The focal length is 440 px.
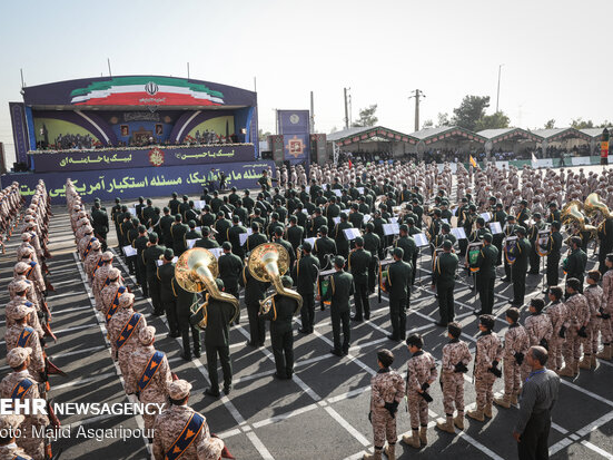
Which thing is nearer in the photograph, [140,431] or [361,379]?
[140,431]

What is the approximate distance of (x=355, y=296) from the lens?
9.58 metres

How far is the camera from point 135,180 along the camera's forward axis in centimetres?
2899

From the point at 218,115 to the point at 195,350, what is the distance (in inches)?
1283

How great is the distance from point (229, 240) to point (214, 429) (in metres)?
7.16

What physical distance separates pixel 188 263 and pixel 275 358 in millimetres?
2178

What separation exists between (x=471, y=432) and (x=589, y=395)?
2.28 m

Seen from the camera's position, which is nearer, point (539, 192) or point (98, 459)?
point (98, 459)

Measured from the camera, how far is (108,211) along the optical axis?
24791mm

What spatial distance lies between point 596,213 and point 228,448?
14649 millimetres

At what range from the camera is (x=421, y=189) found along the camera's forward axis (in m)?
23.4

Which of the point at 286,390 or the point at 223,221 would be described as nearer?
the point at 286,390

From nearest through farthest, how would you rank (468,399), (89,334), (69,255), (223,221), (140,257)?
(468,399) → (89,334) → (140,257) → (223,221) → (69,255)

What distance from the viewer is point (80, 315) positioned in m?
10.3

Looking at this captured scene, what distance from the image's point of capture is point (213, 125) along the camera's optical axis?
3791 cm

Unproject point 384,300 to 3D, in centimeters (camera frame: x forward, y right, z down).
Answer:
(1112, 198, 178)

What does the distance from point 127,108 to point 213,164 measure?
825 centimetres

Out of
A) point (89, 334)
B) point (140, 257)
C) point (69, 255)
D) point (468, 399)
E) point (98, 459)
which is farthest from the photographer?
point (69, 255)

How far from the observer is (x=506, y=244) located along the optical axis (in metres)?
10.5

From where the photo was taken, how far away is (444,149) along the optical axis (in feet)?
169

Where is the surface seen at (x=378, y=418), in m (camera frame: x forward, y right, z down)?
(5.18, 0.86, 2.23)

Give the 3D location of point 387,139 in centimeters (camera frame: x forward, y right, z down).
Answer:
(4341, 806, -896)

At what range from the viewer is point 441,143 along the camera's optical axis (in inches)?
2013
